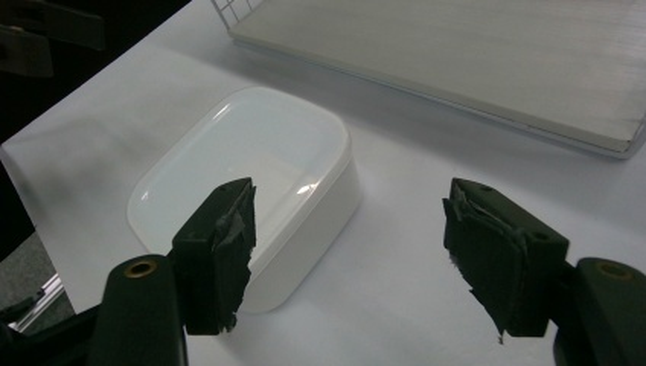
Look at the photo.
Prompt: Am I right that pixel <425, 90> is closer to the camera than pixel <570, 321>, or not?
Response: No

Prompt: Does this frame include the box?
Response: Yes

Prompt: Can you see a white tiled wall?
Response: No

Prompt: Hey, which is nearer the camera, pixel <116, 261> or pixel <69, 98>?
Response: pixel <116, 261>

